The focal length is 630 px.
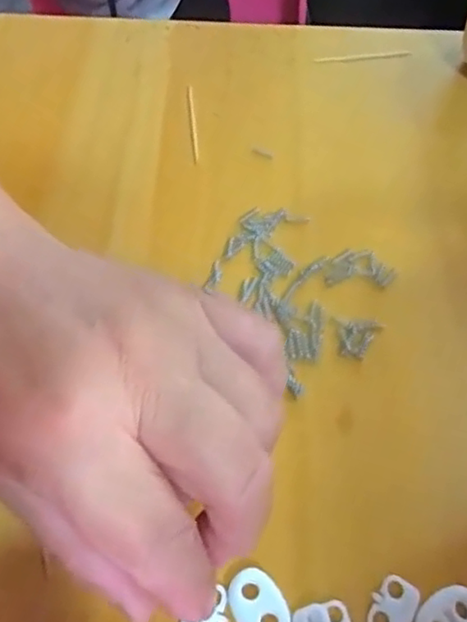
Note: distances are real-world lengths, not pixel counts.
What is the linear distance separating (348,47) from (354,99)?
4.7cm

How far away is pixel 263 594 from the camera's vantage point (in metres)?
0.20

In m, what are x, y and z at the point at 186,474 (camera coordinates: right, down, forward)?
(-0.012, 0.041, 0.162)

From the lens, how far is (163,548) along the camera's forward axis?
0.534 feet

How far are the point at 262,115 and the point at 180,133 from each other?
1.75 inches

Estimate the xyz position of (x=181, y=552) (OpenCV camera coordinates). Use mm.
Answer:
(-13, 61, 166)

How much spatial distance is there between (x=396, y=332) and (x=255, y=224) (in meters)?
0.08

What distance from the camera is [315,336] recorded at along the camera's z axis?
25.0cm

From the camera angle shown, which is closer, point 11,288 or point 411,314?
point 11,288

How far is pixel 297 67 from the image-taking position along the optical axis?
34.8cm

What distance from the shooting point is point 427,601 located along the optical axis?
0.20 meters

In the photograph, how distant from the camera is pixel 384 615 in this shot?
199 mm

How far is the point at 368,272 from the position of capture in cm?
26.8

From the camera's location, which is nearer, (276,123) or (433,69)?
(276,123)

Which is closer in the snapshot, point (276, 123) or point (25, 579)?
point (25, 579)

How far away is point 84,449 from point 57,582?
0.08 metres

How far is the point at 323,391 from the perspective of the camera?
0.790 feet

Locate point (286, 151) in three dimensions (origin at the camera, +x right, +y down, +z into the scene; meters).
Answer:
(0.027, -0.082, 0.311)

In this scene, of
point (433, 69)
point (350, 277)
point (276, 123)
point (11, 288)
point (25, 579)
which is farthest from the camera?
point (433, 69)

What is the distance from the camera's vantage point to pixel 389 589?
0.20m

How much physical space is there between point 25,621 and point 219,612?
0.06m

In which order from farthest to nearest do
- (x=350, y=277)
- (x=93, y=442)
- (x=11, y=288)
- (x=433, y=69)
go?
(x=433, y=69) > (x=350, y=277) > (x=11, y=288) > (x=93, y=442)

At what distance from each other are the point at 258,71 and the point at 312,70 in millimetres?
32
